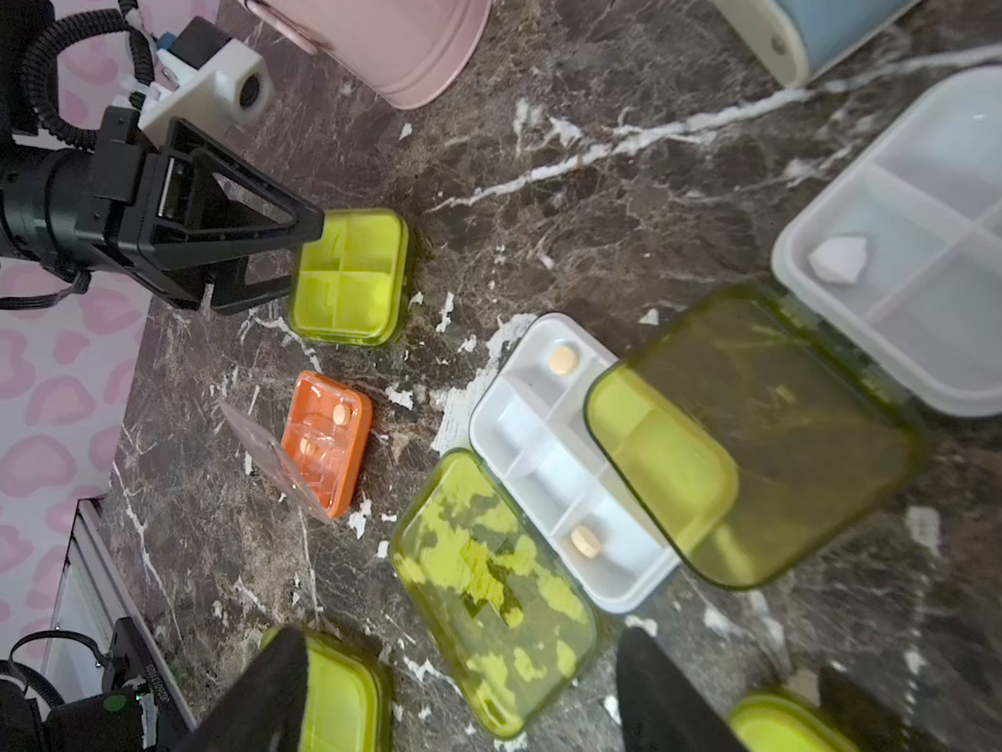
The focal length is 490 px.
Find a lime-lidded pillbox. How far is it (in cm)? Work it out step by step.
Location: (352, 266)
Edges: (342, 342), (355, 210)
Apparent size = √((355 - 342)² + (342 - 210)²) = 133 px
True size ≈ 7.1 cm
Depth = focal length × true size / apparent size = 490 × 7.1 / 133 = 26.2 cm
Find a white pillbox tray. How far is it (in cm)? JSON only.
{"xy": [531, 438], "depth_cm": 19.2}
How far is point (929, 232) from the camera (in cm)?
12.7
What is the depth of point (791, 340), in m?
0.156
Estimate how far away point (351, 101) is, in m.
0.335
